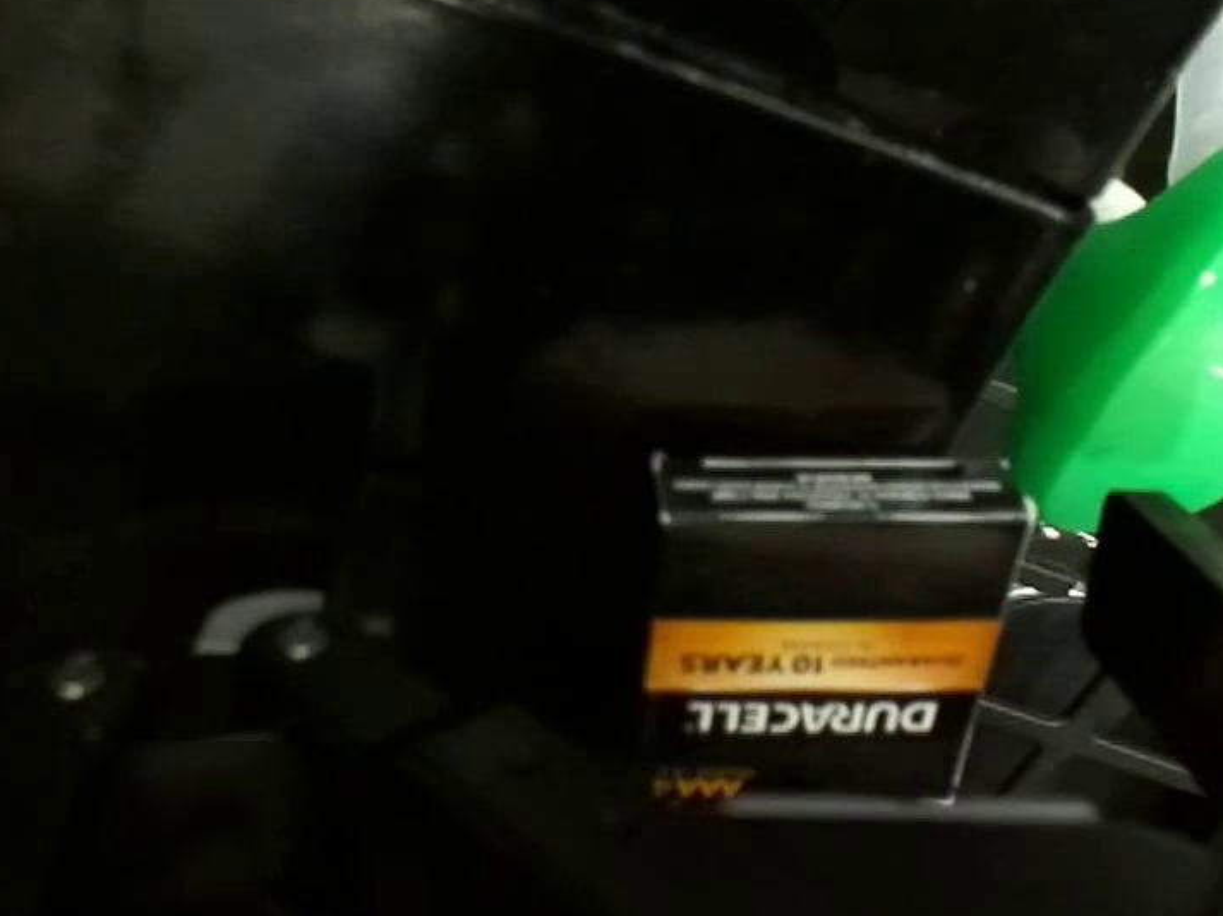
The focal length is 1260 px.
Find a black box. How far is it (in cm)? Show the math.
Position in the image: (841, 560)
Endpoints: (651, 627), (998, 632)
Size in pixels = √((998 − 651)² + (632 − 627)²) = 347 px
Physical size ≈ 4.2 cm
Depth = focal length × physical size / size in pixels = 1260 × 4.2 / 347 = 15.3 cm
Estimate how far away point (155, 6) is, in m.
0.13
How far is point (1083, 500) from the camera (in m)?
0.21
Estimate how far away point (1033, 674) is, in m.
0.49
